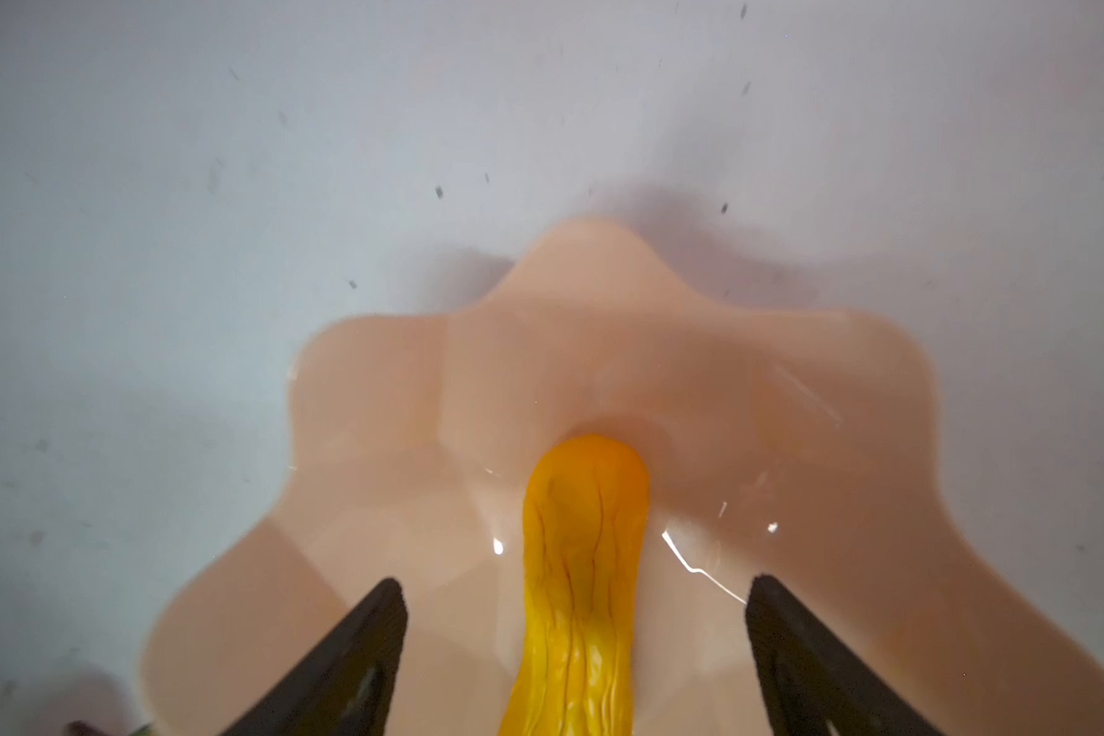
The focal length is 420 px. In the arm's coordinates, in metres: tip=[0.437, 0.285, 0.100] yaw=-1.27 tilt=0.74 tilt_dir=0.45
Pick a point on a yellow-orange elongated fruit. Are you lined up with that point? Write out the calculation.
Yellow-orange elongated fruit: pixel (586, 573)
Spot straight below the gripper: (583, 566)
Offset right in the picture ≈ 0.001 m
Offset up in the picture ≈ -0.003 m
Picture right, in the arm's axes = (cos(yaw), sin(yaw)) = (cos(-1.27), sin(-1.27)) = (0.296, -0.955)
Picture up, in the arm's axes = (-sin(yaw), cos(yaw)) = (0.955, 0.296)
Move = offset right · picture right + offset up · picture up = 0.001 · (0.296, -0.955) + (-0.003) · (0.955, 0.296) = (-0.003, -0.002) m
Target = tip + move = (0.437, 0.285) + (-0.003, -0.002) = (0.434, 0.283) m
Distance to move = √((-0.003)² + (-0.002)²) = 0.004 m
Lined up (within 0.02 m)? 0.004 < 0.02, so yes
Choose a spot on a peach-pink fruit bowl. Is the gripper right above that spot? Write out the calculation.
Peach-pink fruit bowl: pixel (802, 406)
Spot straight below the gripper: (583, 566)
Offset right in the picture ≈ 0.073 m
Offset up in the picture ≈ 0.046 m
Picture right, in the arm's axes = (cos(yaw), sin(yaw)) = (cos(-1.27), sin(-1.27)) = (0.296, -0.955)
Picture up, in the arm's axes = (-sin(yaw), cos(yaw)) = (0.955, 0.296)
Move = offset right · picture right + offset up · picture up = 0.073 · (0.296, -0.955) + 0.046 · (0.955, 0.296) = (0.066, -0.056) m
Target = tip + move = (0.437, 0.285) + (0.066, -0.056) = (0.503, 0.229) m
Distance to move = √(0.066² + (-0.056)²) = 0.087 m
Lined up (within 0.02 m)? 0.087 ≥ 0.02, so no
